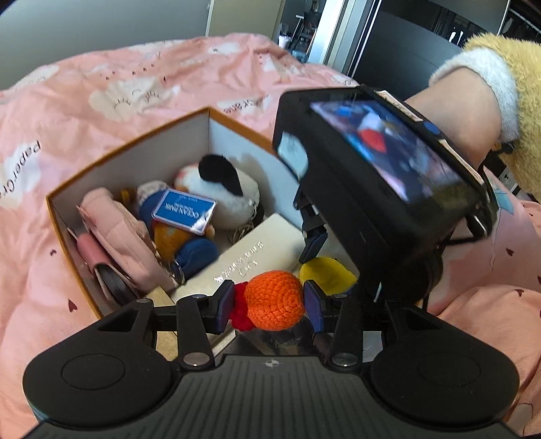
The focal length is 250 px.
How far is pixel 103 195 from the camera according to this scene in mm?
198

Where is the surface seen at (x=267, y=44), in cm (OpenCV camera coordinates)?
(-1.6, -71.8, 81.2)

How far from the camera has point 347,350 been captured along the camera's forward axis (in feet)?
0.211

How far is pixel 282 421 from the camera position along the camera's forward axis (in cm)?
4.1

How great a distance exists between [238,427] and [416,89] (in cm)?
184.1

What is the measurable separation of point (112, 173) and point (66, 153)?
0.167 metres

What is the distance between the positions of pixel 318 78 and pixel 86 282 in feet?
2.677

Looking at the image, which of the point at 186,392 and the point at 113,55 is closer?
the point at 186,392

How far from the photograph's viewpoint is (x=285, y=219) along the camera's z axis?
0.285 meters

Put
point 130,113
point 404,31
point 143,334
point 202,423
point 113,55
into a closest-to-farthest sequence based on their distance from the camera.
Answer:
1. point 202,423
2. point 143,334
3. point 130,113
4. point 113,55
5. point 404,31

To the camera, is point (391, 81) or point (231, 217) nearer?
point (231, 217)

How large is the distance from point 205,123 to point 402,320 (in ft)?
0.928

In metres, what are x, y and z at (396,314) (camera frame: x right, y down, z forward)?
(0.045, 0.033, 0.080)

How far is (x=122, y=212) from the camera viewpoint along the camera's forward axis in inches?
7.80

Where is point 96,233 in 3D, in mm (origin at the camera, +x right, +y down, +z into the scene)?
(-157, 7, 187)

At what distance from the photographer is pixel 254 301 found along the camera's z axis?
0.429ft

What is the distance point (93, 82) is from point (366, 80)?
174.1cm

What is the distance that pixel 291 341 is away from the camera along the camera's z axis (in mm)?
215

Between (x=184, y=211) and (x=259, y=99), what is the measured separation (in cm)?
40.9

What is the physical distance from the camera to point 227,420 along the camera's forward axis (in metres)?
0.040

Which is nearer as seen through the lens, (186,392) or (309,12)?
(186,392)

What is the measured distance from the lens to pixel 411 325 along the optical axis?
0.255 feet

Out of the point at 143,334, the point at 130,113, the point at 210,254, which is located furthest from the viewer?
the point at 130,113
